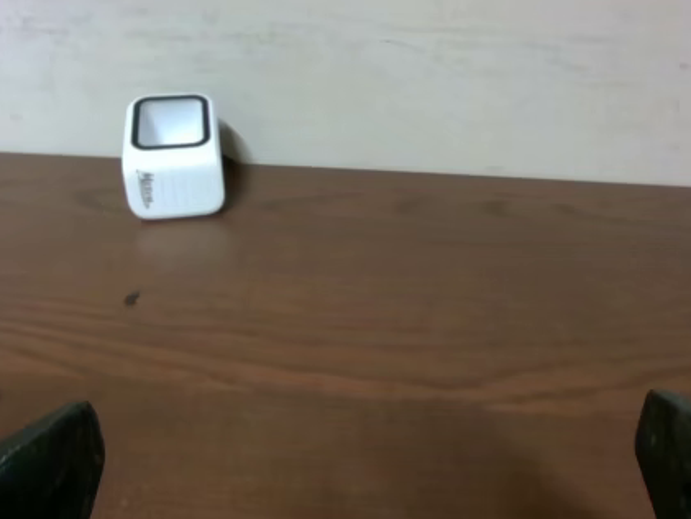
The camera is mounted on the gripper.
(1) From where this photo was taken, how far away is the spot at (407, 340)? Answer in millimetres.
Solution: Roughly 363 millimeters.
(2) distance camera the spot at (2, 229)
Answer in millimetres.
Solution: The depth is 488 millimeters.
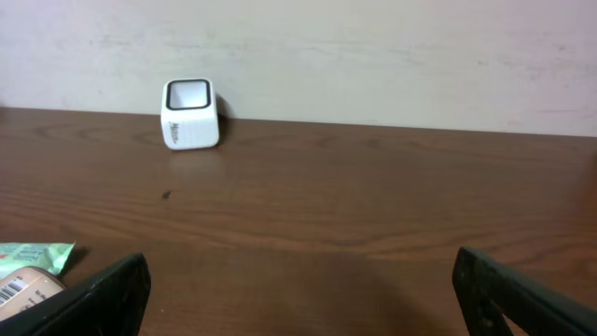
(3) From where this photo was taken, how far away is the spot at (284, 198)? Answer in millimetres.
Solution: Roughly 395 millimeters.
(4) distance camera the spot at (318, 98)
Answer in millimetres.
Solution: The depth is 580 millimeters.
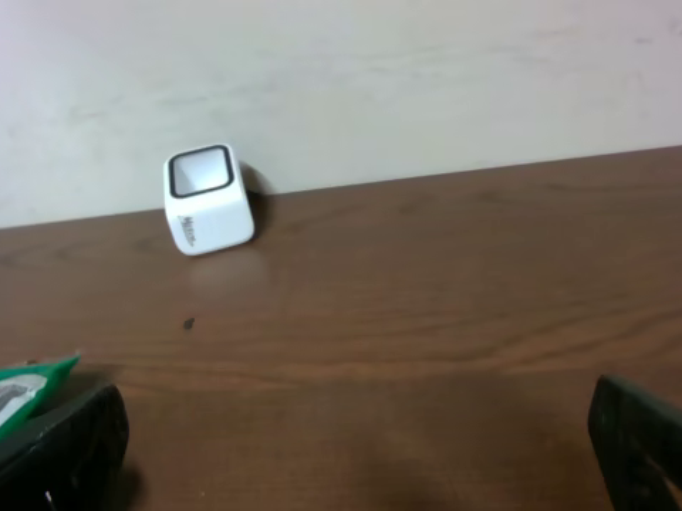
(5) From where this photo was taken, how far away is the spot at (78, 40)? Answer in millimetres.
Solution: Roughly 537 millimeters.
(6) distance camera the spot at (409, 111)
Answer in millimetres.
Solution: The depth is 550 millimeters.
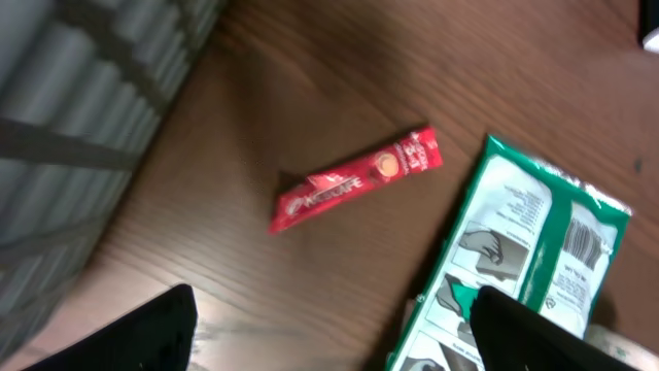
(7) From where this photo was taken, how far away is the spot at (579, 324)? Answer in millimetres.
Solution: Roughly 260 millimeters.
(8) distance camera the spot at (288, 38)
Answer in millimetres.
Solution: The depth is 266 millimeters.
